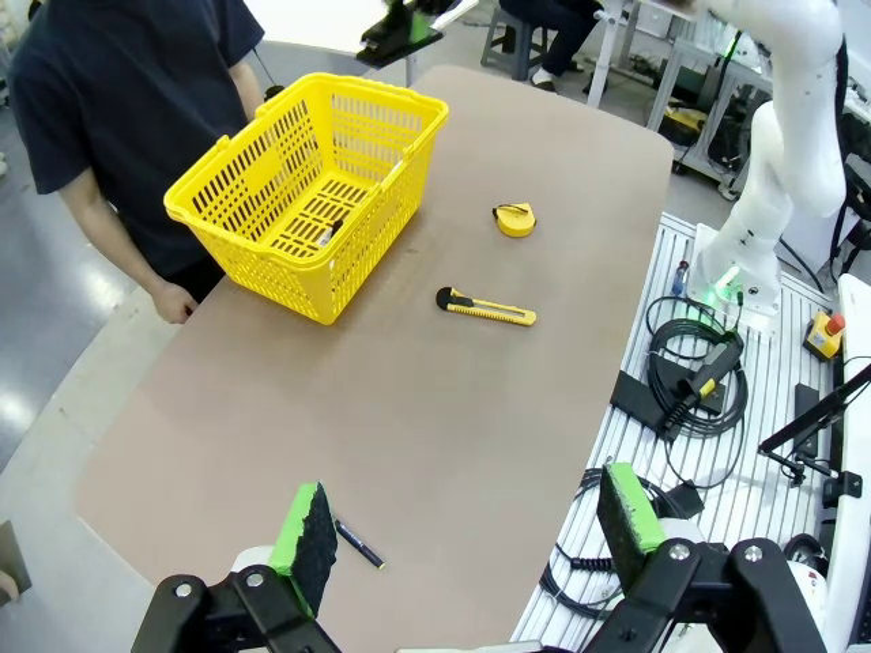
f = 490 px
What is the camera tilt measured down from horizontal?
~58°.
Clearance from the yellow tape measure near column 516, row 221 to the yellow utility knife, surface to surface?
~13 cm.
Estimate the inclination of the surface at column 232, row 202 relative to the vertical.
~8°.
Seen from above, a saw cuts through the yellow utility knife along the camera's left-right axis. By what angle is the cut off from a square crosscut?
~75°.
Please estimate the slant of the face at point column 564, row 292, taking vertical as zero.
~90°.
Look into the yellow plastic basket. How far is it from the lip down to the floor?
~18 cm.
